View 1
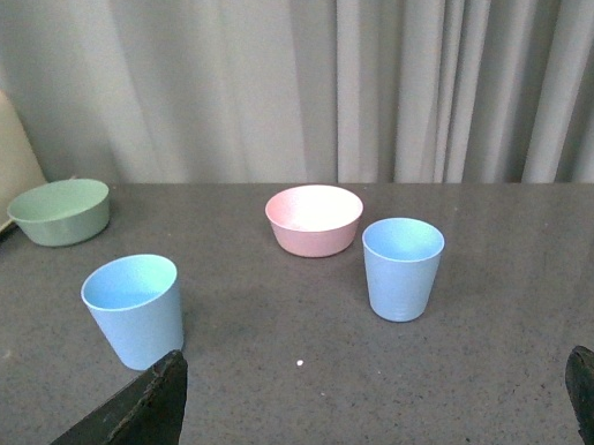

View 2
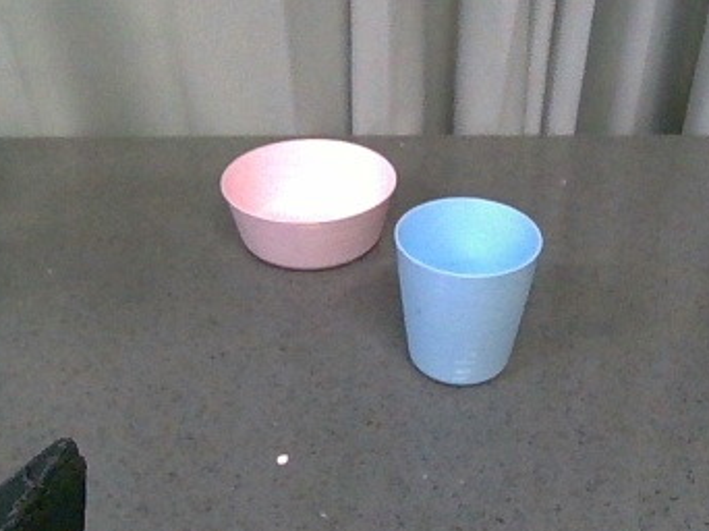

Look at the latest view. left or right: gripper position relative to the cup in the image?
Left

